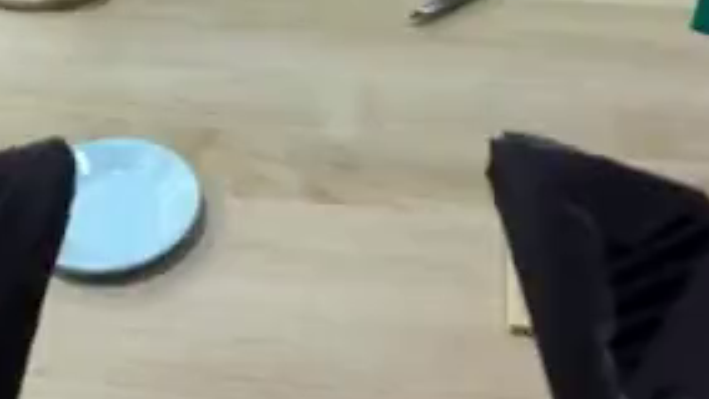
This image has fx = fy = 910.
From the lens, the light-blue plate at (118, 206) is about 39.8cm away.
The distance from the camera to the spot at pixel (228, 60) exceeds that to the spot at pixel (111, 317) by 12.1cm.
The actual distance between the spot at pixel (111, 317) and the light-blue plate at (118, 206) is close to 5.7cm.
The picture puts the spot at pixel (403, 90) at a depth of 47.4cm.
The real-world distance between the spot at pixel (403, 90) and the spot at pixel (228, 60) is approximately 9.5cm.
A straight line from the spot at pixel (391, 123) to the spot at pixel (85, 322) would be 17.9cm long.
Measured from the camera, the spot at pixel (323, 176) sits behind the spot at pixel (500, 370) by 6.6cm.
